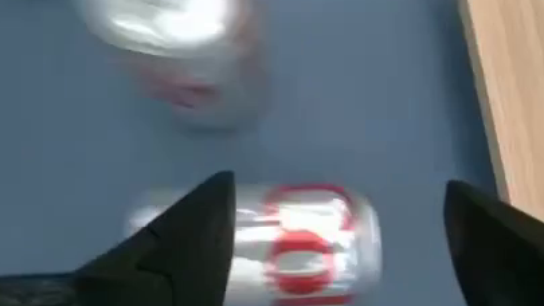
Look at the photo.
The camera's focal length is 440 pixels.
- Where along the depth axis is the can at (289, 246), counting from the camera (inches)? Number only.
= 7.9
- How far does the camera sit from the spot at (96, 67) (inches)? Number only.
= 11.4
- Which of these two is further from the camera: the spot at (238, 133), the spot at (327, 201)?
= spot at (238, 133)
- distance camera the spot at (465, 15)
Give it in inches. Number only.
= 9.8
- Find the depth of the spot at (372, 295). Give it in inches. Number only.
= 10.3
- Find the depth of the spot at (156, 89). Give it in inches. Number only.
= 7.3
- Tell me how far into the scene the spot at (525, 122) sits, measured from the camera. Give it in inches. Number only.
= 9.2
